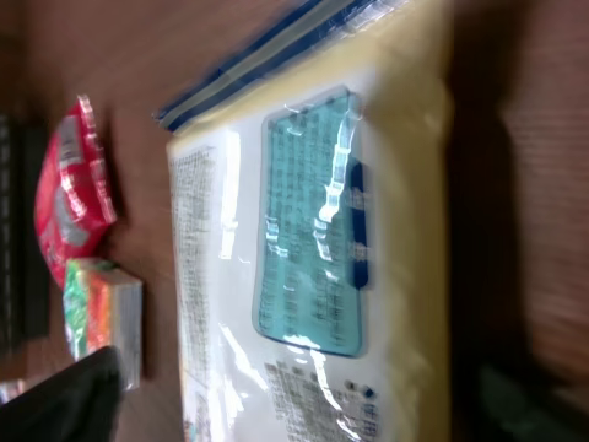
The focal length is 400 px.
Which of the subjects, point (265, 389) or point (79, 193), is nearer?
point (265, 389)

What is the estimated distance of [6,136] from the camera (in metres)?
0.505

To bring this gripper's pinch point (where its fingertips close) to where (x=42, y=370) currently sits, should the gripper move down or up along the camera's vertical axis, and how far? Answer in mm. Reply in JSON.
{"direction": "down", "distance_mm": 202}

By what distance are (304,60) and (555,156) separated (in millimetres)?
62

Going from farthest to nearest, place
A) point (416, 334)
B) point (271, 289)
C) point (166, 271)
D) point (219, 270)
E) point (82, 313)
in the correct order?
point (82, 313), point (166, 271), point (219, 270), point (271, 289), point (416, 334)

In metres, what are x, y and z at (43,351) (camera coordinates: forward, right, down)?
(0.605, -0.385, 0.201)

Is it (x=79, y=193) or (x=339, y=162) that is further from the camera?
(x=79, y=193)

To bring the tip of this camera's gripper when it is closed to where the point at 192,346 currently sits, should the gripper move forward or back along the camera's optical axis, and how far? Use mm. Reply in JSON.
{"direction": "forward", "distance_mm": 51}

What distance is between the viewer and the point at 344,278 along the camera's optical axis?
8.9 cm

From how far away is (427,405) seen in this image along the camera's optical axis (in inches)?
3.29

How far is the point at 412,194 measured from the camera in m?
0.084

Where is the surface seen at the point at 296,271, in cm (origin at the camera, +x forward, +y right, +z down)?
(10.0, 0.0, 1.3)

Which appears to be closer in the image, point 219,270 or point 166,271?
point 219,270

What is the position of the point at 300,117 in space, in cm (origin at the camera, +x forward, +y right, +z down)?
(10.0, 0.1, -2.6)

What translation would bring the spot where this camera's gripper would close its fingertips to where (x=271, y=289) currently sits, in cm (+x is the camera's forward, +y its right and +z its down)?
(1.2, -0.6, -1.6)

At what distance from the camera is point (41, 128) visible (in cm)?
53.3

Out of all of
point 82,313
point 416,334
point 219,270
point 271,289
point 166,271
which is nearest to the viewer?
point 416,334

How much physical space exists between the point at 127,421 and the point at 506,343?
307mm

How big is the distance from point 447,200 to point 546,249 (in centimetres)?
2.5

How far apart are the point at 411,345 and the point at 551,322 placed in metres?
0.031

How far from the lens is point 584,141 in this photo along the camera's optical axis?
7.9 centimetres

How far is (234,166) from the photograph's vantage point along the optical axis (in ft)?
0.403

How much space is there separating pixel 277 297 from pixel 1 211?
556 millimetres

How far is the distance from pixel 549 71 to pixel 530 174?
2.2cm

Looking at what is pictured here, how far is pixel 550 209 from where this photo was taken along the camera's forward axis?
8.4cm

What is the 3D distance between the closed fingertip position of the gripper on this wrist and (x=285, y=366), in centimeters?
0.9

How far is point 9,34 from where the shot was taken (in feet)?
2.351
